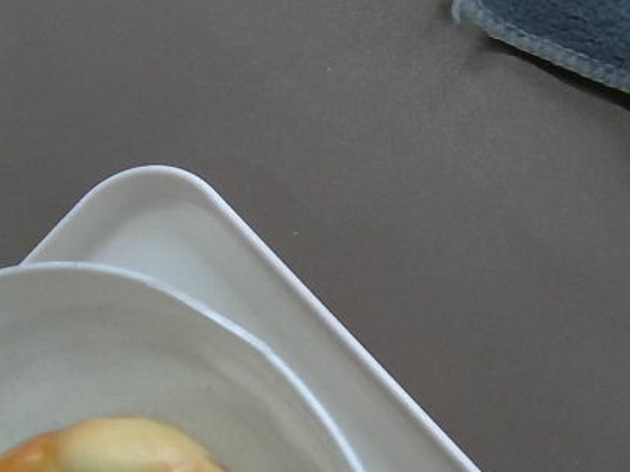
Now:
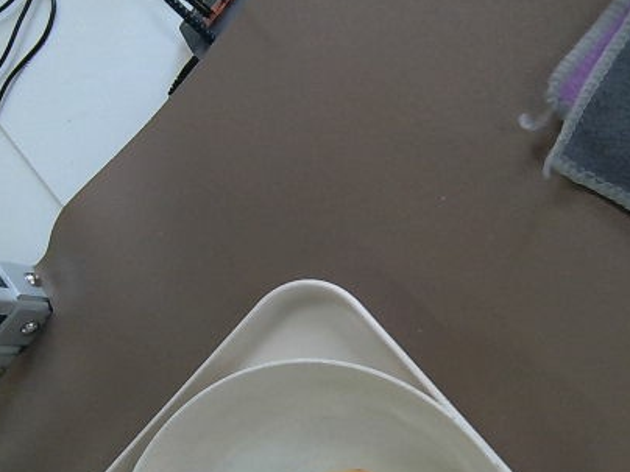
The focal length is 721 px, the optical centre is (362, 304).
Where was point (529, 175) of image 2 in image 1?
[436, 37]
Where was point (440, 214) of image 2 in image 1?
[325, 87]
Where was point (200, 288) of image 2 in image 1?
[14, 197]
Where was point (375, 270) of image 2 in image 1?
[240, 160]
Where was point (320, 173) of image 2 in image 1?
[176, 47]
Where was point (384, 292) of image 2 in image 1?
[251, 186]
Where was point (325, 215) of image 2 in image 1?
[180, 97]
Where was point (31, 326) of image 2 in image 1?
out of view
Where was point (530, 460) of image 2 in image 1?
[438, 390]
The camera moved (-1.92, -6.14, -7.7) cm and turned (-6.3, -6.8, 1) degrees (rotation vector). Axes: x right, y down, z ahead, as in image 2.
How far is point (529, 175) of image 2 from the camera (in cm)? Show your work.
In image 1: (436, 37)
Lens distortion: small
Without the rotation = (436, 37) rotated by (6.3, 6.8, -1) degrees = (524, -66)
Shift in y = -66 - 175 = -241 px
Pixels from centre = -66 - 304 = -370 px
Depth = (focal length * move down - pixels from centre * move ahead) / shift = (721 * (-6.14) - (-370) * (-7.7)) / (-241) = (-4426.94 - 2849) / (-241) = -7275.94 / (-241) = 30.2 cm
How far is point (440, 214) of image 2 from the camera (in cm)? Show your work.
In image 1: (325, 87)
Lens distortion: small
Without the rotation = (325, 87) rotated by (6.3, 6.8, -1) degrees = (406, -3)
Shift in y = -3 - 214 = -217 px
Pixels from centre = -3 - 304 = -307 px
Depth = (focal length * move down - pixels from centre * move ahead) / shift = (721 * (-6.14) - (-307) * (-7.7)) / (-217) = (-4426.94 - 2363.9) / (-217) = -6790.84 / (-217) = 31.3 cm
